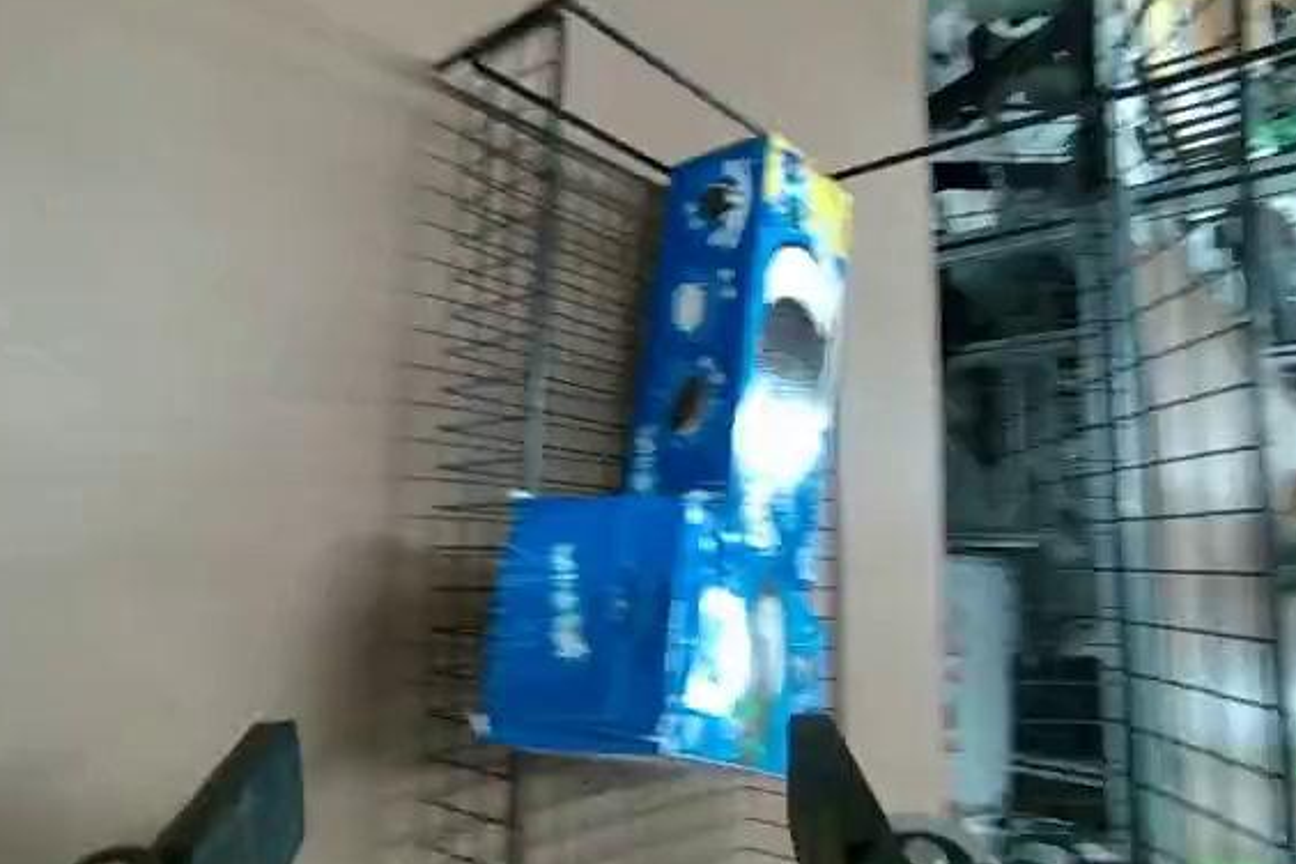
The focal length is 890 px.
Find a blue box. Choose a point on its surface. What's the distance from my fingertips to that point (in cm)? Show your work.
Where the fingertips would meet: pixel (551, 729), depth ≈ 15.6 cm
Blue box: pixel (646, 637), depth ≈ 21.4 cm
Forward = object depth - fingertip depth = 21.4 - 15.6 = 5.8 cm
Right of the fingertips ≈ 2.0 cm
Down from the fingertips ≈ -0.2 cm
Distance = sqrt(forward^2 + right^2 + down^2) = sqrt(5.8^2 + 2.0^2 + (-0.2)^2) = 6.1 cm
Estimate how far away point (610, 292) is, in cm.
36.6
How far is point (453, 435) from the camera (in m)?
0.302
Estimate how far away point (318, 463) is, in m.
0.265
